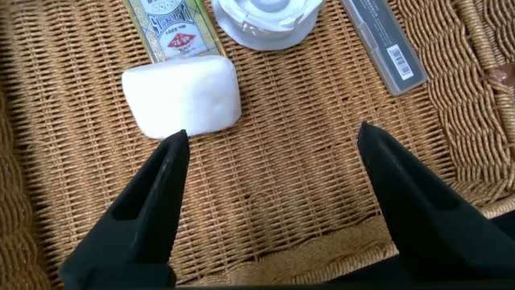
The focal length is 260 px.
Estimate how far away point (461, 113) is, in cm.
23.5
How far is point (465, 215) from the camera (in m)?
0.072
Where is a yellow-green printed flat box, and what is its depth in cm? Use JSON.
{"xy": [170, 28], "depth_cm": 22.2}
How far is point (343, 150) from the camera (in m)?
0.248
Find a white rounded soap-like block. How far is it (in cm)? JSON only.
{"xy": [182, 96], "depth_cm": 18.7}
